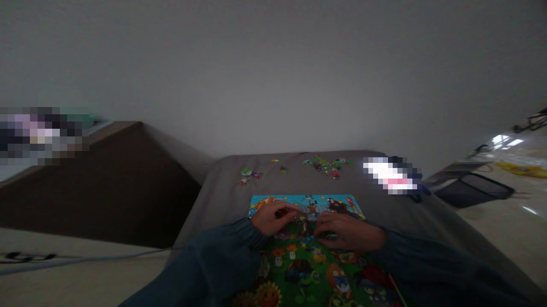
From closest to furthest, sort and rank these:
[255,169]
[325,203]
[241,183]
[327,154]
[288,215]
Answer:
[288,215] → [325,203] → [241,183] → [255,169] → [327,154]

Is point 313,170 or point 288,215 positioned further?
point 313,170

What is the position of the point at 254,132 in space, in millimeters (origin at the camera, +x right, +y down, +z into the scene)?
(-103, -128, 612)

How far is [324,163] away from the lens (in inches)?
20.81

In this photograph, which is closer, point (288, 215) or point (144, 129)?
point (288, 215)

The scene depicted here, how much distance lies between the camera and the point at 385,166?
467 mm

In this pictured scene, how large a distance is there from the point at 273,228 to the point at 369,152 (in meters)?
0.544

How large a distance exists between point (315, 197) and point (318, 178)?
0.292 ft

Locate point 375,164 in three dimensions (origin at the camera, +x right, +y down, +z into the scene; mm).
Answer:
(344, 51, 481)

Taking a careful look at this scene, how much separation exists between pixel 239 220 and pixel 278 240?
0.109m

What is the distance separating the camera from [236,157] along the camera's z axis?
575 millimetres

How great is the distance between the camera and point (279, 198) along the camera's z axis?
1.339 ft

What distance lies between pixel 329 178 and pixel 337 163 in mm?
102

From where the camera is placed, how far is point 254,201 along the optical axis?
0.399 metres

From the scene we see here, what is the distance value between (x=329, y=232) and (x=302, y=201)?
0.356 feet

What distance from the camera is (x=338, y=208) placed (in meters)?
0.376

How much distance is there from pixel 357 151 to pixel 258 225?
1.757 ft

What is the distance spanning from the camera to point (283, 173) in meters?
0.489

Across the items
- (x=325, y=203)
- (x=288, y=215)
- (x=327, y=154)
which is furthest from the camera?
(x=327, y=154)

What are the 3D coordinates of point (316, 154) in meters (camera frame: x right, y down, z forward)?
(0.164, 0.004, 0.570)

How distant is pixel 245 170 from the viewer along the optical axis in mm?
503

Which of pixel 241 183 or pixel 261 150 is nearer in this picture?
pixel 241 183

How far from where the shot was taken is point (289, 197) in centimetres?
40.8
